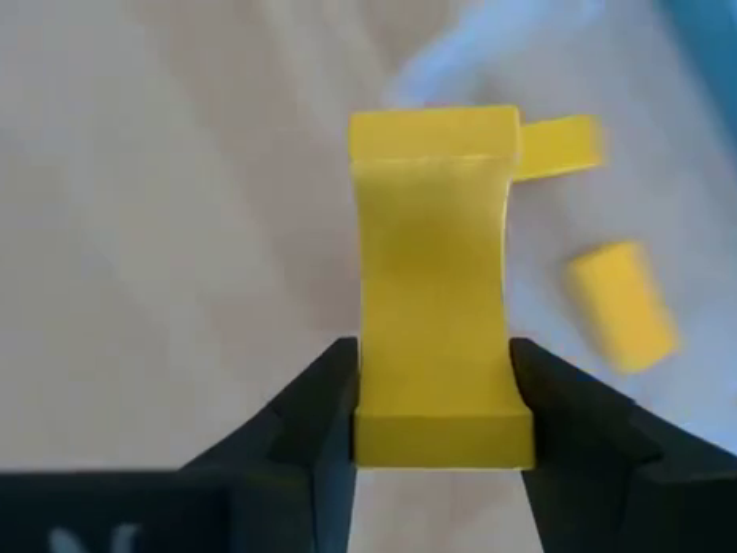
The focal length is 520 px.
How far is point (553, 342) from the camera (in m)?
0.262
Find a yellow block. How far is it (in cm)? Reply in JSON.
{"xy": [437, 286], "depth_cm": 9.5}
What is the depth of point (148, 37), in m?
0.234
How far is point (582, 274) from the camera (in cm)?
25.7
